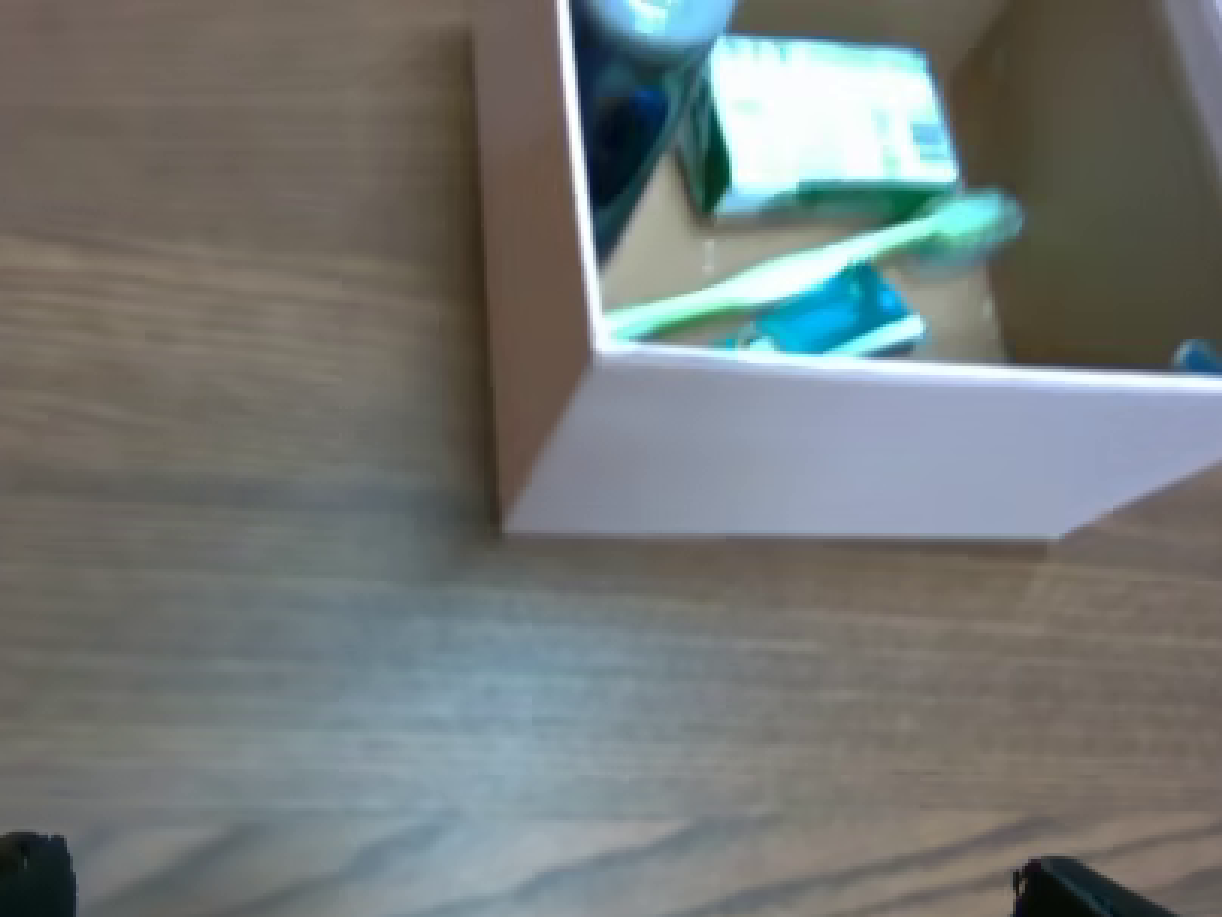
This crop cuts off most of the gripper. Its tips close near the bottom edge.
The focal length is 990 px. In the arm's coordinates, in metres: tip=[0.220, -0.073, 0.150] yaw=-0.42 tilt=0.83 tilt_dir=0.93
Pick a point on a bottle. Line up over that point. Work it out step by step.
Bottle: pixel (615, 65)
Where the gripper would land: (383, 902)
Gap right in the picture ≈ 0.035 m
Gap up in the picture ≈ 0.184 m
Picture right, in the arm's axes = (cos(yaw), sin(yaw)) = (cos(-0.42), sin(-0.42)) = (0.913, -0.408)
Picture up, in the arm's axes = (-sin(yaw), cos(yaw)) = (0.408, 0.913)
Move = gap right · picture right + gap up · picture up = 0.035 · (0.913, -0.408) + 0.184 · (0.408, 0.913) = (0.107, 0.154) m
Goal = tip + move = (0.220, -0.073) + (0.107, 0.154) = (0.327, 0.081) m
Length of the move = √(0.107² + 0.154²) = 0.188 m
Lined up already (within 0.02 m)? 0.188 ≥ 0.02, so no
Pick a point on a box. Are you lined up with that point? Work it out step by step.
Box: pixel (999, 437)
Where the gripper would land: (383, 902)
Gap right in the picture ≈ 0.128 m
Gap up in the picture ≈ 0.102 m
Picture right, in the arm's axes = (cos(yaw), sin(yaw)) = (cos(-0.42), sin(-0.42)) = (0.913, -0.408)
Picture up, in the arm's axes = (-sin(yaw), cos(yaw)) = (0.408, 0.913)
Move = gap right · picture right + gap up · picture up = 0.128 · (0.913, -0.408) + 0.102 · (0.408, 0.913) = (0.158, 0.041) m
Goal = tip + move = (0.220, -0.073) + (0.158, 0.041) = (0.378, -0.032) m
Length of the move = √(0.158² + 0.041²) = 0.163 m
Lined up (within 0.02 m)? 0.163 ≥ 0.02, so no
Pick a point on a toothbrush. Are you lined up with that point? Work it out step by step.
Toothbrush: pixel (966, 225)
Where the gripper would land: (383, 902)
Gap right in the picture ≈ 0.181 m
Gap up in the picture ≈ 0.217 m
Picture right, in the arm's axes = (cos(yaw), sin(yaw)) = (cos(-0.42), sin(-0.42)) = (0.913, -0.408)
Picture up, in the arm's axes = (-sin(yaw), cos(yaw)) = (0.408, 0.913)
Move = gap right · picture right + gap up · picture up = 0.181 · (0.913, -0.408) + 0.217 · (0.408, 0.913) = (0.254, 0.124) m
Goal = tip + move = (0.220, -0.073) + (0.254, 0.124) = (0.474, 0.051) m
Length of the move = √(0.254² + 0.124²) = 0.283 m
Lined up (within 0.02 m)? 0.283 ≥ 0.02, so no
